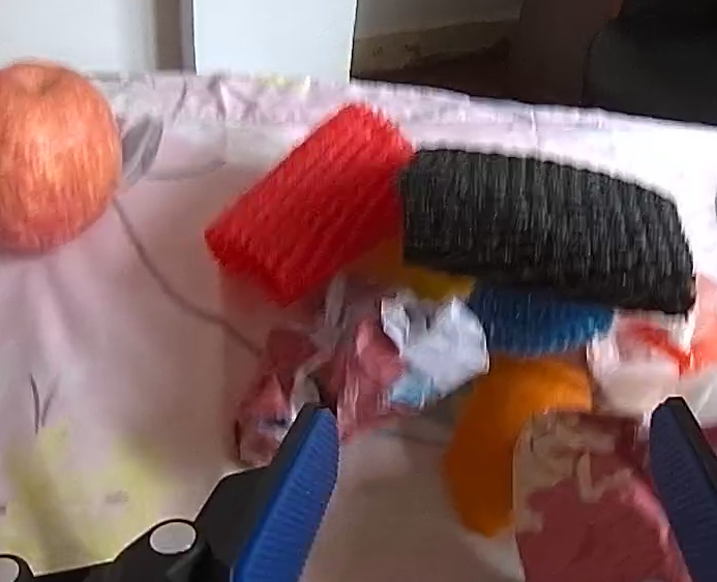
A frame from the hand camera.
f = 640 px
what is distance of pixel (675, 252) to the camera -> 18.3 cm.
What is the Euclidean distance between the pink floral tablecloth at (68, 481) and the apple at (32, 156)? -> 12.1 cm.
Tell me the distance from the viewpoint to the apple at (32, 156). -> 22.5 cm.
